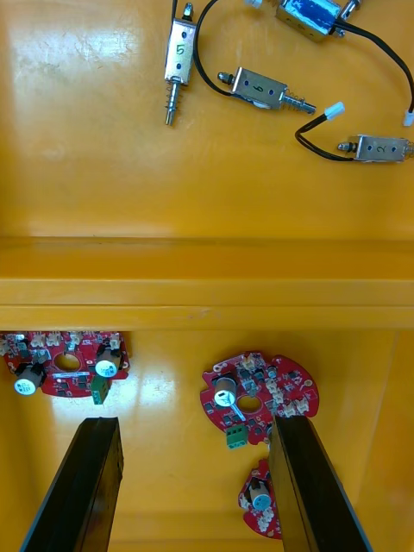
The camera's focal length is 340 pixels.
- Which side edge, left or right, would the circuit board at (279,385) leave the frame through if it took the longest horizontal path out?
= left
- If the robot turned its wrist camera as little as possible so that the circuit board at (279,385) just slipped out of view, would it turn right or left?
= left
